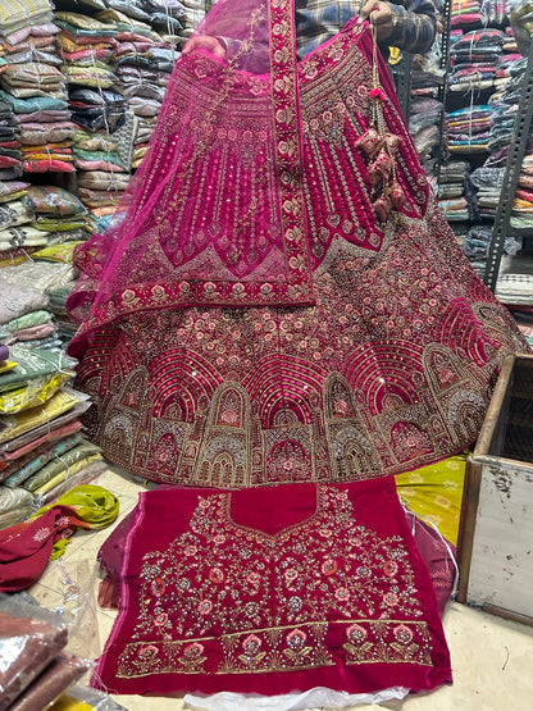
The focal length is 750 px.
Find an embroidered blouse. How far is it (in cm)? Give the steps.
Pixel: (273, 593)
Opposite edges: (122, 596), (432, 591)
Apparent size = √((432 − 122)² + (596 − 591)²) = 310 px
Real size ≈ 53.8 cm
Depth = focal length × real size ÷ apparent size = 750 × 53.8 ÷ 310 = 130.2 cm
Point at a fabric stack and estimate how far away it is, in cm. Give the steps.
Pixel: (94, 99)
Opposite edges: (81, 14), (104, 206)
Apparent size = √((104 − 81)² + (206 − 14)²) = 193 px
Real size ≈ 61.9 cm
Depth = focal length × real size ÷ apparent size = 750 × 61.9 ÷ 193 = 240.5 cm
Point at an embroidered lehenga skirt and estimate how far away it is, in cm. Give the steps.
Pixel: (309, 347)
Opposite edges: (228, 486), (370, 44)
Apparent size = √((370 − 228)² + (486 − 44)²) = 464 px
Real size ≈ 103.7 cm
Depth = focal length × real size ÷ apparent size = 750 × 103.7 ÷ 464 = 167.6 cm
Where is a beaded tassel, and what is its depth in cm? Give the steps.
Pixel: (382, 147)
Opposite edges: (372, 22), (387, 217)
Apparent size = √((387 − 372)² + (217 − 22)²) = 196 px
Real size ≈ 43.5 cm
Depth = focal length × real size ÷ apparent size = 750 × 43.5 ÷ 196 = 166.5 cm
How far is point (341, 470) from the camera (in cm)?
155.8
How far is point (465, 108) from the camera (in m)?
2.60
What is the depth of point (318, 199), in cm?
170.5
